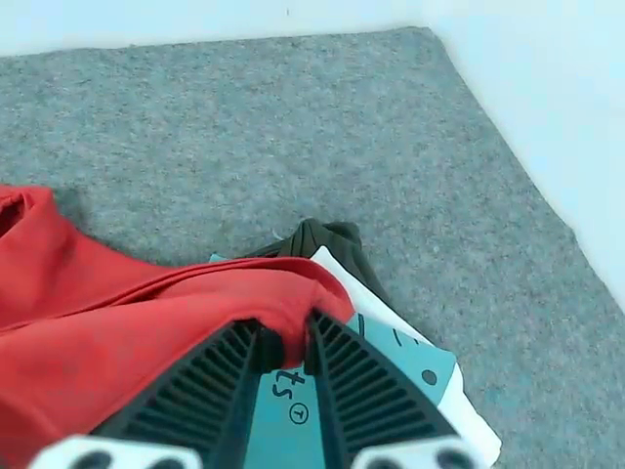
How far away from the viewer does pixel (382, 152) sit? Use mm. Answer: 405 millimetres.
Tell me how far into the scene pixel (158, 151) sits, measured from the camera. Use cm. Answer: 36.0 centimetres.
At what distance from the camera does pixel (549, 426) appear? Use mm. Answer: 324 millimetres.
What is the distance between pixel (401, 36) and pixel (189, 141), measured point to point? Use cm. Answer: 26.2 centimetres.
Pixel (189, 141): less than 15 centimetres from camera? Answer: No.
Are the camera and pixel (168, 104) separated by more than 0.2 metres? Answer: Yes.
